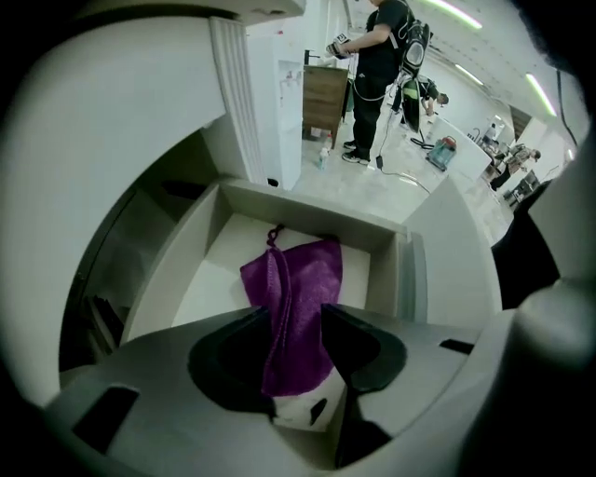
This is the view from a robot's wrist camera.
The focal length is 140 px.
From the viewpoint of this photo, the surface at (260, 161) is 18 centimeters away.
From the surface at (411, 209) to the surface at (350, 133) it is 130 centimeters.
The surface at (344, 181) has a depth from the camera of 104 centimeters.
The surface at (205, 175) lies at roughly 18 centimeters from the camera.
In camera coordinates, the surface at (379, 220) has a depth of 14 centimeters.
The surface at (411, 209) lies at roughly 93 centimeters from the camera.
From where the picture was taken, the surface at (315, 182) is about 102 centimeters away.
